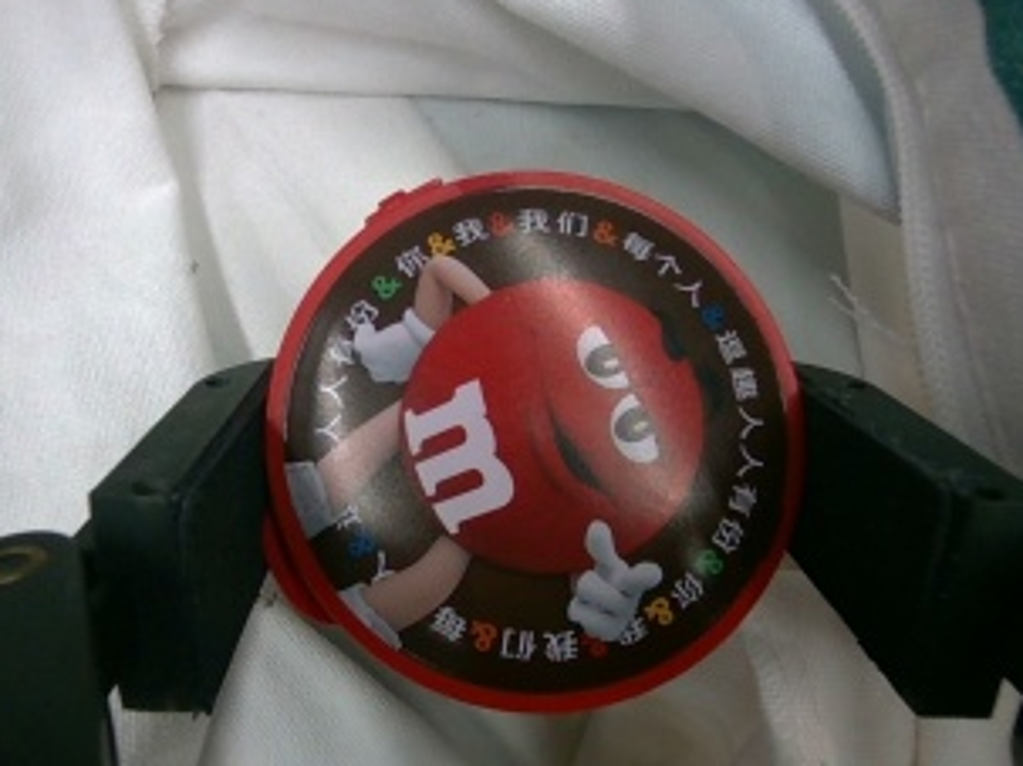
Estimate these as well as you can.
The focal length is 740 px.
Width-wise, the candy jar comes in at 55 mm.
